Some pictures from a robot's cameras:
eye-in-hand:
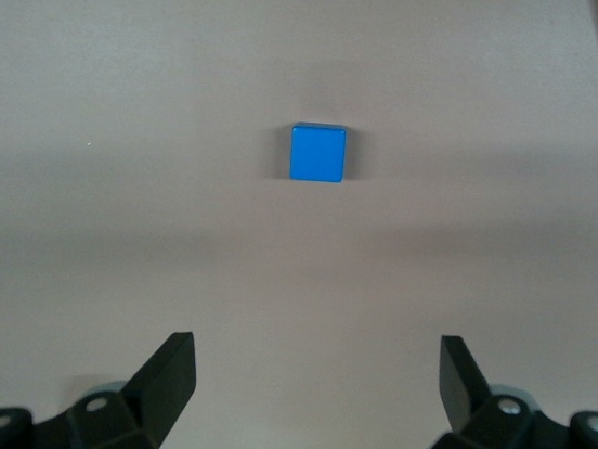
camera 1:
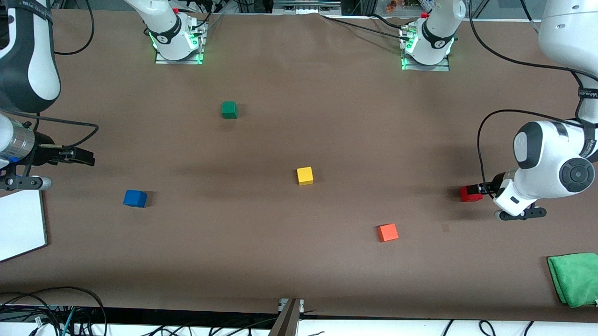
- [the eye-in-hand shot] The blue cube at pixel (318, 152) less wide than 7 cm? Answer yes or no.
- Yes
